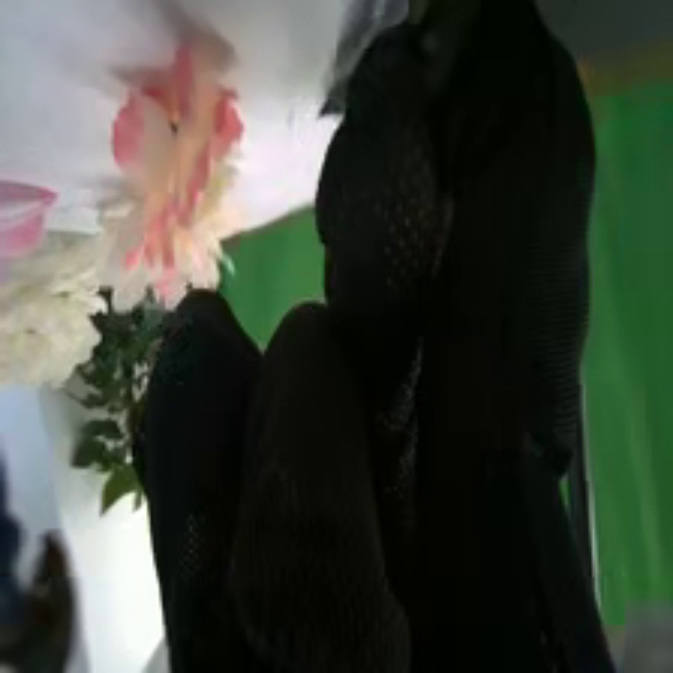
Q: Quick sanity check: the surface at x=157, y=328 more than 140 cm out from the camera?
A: Yes
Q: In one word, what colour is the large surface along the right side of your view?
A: Green
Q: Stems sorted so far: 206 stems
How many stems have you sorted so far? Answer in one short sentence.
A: I have sorted 206 stems so far.
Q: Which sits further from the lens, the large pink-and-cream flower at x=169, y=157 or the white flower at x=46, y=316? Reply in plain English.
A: It would be the white flower.
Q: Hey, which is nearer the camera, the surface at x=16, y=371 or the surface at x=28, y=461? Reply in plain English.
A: The surface at x=16, y=371, by the look of it.
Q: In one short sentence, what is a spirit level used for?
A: A spirit level is used to check whether a surface is perfectly horizontal or vertical.
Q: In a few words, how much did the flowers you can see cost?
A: I can't tell their price.
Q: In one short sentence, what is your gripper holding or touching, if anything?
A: I can't tell for sure, because dark textured shapes fill the middle of my view.
